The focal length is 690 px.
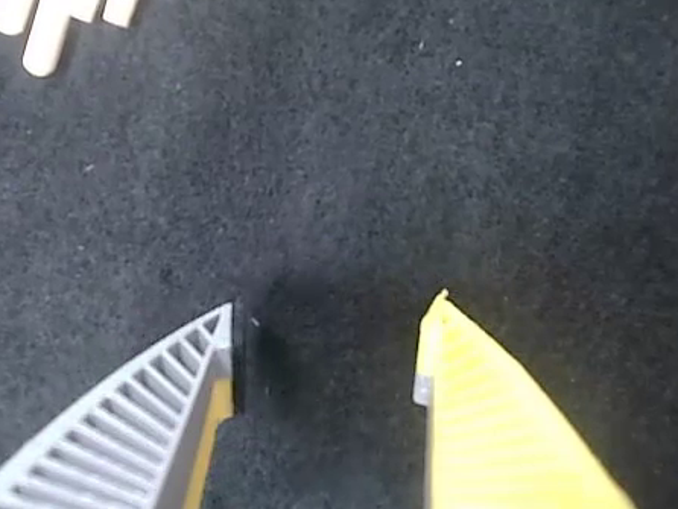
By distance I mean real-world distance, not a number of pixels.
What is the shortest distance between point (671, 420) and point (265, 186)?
0.264 feet

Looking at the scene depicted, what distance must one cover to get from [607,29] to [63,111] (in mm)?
97

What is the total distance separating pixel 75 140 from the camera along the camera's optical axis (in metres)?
0.125

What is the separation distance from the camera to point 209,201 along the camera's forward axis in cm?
12.5

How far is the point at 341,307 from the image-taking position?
127 mm

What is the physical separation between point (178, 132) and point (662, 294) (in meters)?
0.089

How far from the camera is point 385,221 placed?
0.409ft

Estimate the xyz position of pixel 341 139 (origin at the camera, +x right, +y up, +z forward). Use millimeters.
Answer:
(0, 21, 123)

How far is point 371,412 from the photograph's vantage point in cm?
12.9

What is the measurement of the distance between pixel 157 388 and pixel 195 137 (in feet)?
0.153

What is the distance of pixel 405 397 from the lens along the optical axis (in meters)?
0.128

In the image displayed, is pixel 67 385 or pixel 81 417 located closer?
pixel 81 417

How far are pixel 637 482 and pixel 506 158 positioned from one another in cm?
6.0

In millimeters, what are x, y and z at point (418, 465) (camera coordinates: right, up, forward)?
(14, -38, 129)

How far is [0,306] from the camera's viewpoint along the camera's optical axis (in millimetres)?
129

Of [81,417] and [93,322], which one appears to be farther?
[93,322]

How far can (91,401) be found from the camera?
0.097 meters

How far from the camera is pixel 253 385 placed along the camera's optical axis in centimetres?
12.9

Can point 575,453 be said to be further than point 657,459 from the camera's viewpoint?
No

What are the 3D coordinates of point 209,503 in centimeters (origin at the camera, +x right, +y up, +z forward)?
(-2.5, -4.7, 13.2)

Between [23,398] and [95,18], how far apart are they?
74mm
